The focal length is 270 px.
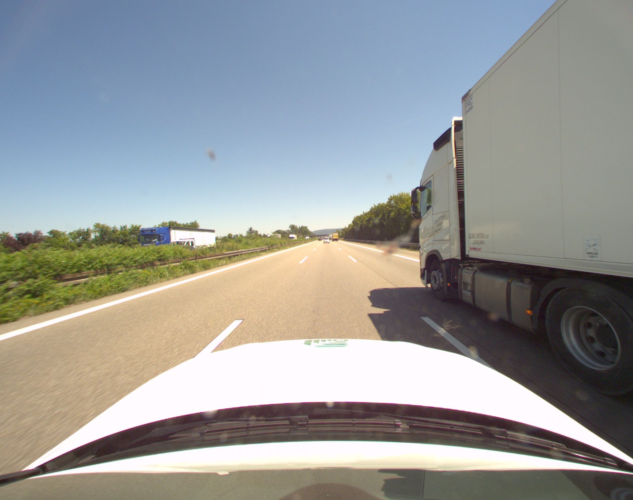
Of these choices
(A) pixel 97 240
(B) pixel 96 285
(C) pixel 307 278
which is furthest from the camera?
(A) pixel 97 240

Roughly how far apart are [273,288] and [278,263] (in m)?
8.37

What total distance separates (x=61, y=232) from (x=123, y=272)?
289 ft

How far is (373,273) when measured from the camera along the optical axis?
11374mm

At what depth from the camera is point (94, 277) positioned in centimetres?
803

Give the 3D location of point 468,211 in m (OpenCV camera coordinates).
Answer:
(2.74, -0.68, 4.85)

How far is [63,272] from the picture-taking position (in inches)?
284

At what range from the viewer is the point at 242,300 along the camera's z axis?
6938 millimetres

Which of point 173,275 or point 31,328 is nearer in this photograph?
point 31,328

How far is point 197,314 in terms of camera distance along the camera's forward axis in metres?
5.75

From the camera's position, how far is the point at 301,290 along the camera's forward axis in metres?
8.04

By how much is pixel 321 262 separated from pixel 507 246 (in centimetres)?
1344

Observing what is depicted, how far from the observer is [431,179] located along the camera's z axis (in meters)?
6.28

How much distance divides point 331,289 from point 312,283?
3.88ft

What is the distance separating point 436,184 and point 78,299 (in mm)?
9211

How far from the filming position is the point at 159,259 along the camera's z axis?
11.3m

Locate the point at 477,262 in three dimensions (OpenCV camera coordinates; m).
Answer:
(2.82, 0.22, 4.74)

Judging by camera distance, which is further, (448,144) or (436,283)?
(436,283)

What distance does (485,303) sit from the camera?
15.4 feet

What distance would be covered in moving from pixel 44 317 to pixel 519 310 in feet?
28.2

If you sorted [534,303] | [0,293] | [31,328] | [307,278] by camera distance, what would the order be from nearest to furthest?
[534,303] → [31,328] → [0,293] → [307,278]

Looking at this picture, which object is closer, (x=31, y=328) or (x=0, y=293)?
(x=31, y=328)

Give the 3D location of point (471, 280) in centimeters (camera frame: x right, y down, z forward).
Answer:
(275, 53, 482)
